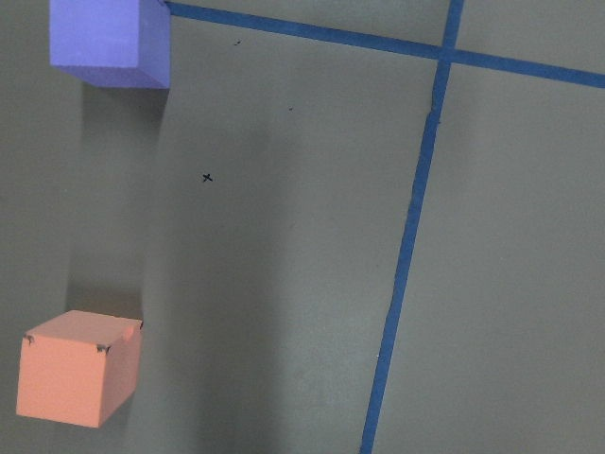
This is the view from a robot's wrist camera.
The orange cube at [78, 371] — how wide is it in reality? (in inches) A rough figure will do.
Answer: About 3 in
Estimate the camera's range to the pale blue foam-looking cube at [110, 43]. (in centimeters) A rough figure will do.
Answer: About 28 cm
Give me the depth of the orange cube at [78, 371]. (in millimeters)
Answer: About 297 mm
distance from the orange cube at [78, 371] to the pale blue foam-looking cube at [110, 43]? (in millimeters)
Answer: About 219 mm
